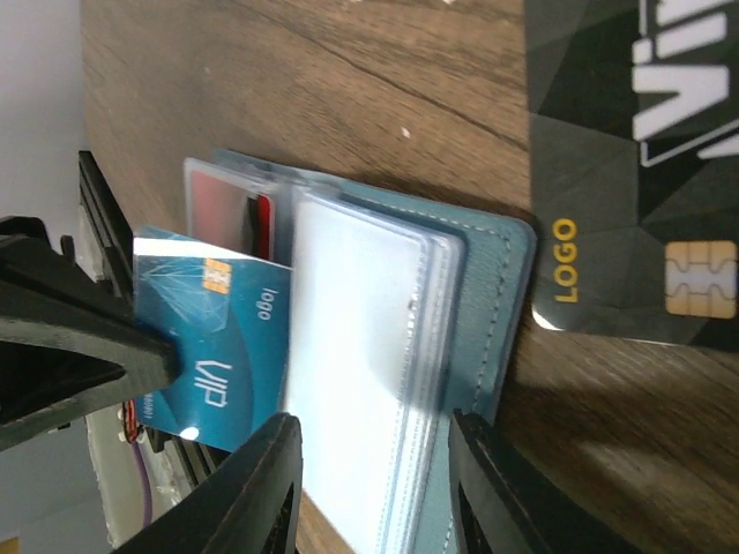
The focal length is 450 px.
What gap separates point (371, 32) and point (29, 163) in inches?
23.06

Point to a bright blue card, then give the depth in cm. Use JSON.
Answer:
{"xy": [219, 352], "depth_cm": 14.9}

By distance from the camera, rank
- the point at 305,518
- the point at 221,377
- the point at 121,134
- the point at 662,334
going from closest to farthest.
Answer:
the point at 662,334 < the point at 221,377 < the point at 305,518 < the point at 121,134

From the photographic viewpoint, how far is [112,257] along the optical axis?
40.6 centimetres

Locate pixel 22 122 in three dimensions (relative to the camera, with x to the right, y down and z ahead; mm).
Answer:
(-392, -175, 507)

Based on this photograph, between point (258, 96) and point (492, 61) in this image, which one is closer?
point (492, 61)

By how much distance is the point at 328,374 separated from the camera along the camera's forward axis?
0.426 feet

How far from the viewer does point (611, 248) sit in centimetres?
7.5

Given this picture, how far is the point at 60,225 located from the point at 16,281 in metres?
0.525

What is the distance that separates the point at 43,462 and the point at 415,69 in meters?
3.928

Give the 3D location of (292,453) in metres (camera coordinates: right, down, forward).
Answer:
(-0.015, 0.037, 0.093)

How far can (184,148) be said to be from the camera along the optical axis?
0.785 feet

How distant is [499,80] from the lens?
0.290 feet

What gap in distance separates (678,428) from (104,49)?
1.489 feet

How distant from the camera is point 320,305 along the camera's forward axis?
0.128m

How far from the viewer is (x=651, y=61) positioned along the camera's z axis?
0.067 meters

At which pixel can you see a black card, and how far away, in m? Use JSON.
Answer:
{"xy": [629, 173], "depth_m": 0.071}

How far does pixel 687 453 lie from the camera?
0.229 ft

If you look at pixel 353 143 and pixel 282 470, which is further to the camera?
pixel 353 143
